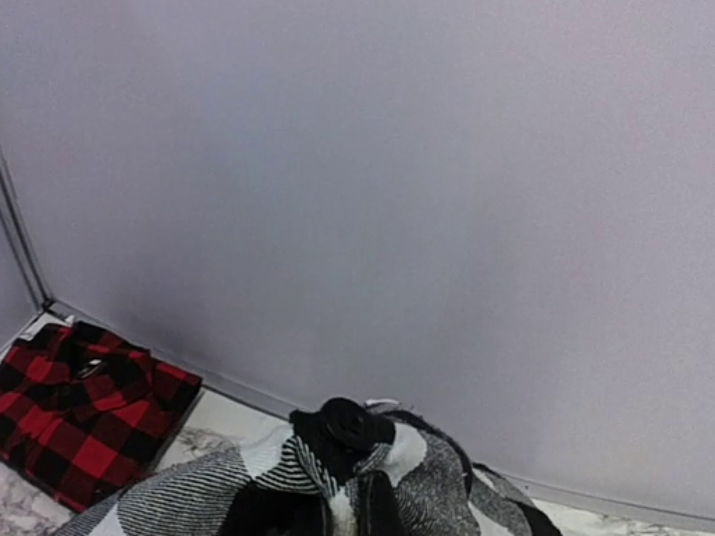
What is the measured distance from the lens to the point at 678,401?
0.38 metres

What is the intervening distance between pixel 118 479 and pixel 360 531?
459 mm

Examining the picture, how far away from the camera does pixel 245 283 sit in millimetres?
496

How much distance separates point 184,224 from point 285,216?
0.426 ft

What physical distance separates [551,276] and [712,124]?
17.4cm

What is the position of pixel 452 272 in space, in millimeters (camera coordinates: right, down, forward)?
(80, 4, 398)

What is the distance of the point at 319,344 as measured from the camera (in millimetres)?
507

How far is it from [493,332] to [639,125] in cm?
21.8

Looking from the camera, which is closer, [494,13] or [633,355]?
[494,13]

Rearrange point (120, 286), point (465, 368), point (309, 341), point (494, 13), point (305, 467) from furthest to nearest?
point (120, 286)
point (309, 341)
point (465, 368)
point (494, 13)
point (305, 467)

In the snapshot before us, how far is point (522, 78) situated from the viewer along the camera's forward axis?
29.3 centimetres

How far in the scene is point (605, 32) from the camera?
0.25 metres

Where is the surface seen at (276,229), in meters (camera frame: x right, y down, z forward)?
(-0.076, -0.036, 0.441)

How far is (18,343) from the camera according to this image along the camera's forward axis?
54.0cm

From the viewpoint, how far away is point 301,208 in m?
0.42

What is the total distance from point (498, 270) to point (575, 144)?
0.12 metres

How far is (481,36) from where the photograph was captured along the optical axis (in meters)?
0.29

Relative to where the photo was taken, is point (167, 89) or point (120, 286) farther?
point (120, 286)

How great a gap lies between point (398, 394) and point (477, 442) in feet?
0.36

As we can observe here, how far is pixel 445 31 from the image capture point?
29.3cm

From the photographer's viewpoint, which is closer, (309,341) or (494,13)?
(494,13)

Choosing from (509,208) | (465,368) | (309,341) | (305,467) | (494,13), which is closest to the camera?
(305,467)

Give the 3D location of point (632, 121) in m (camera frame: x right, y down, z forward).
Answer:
(0.187, -0.097, 0.279)
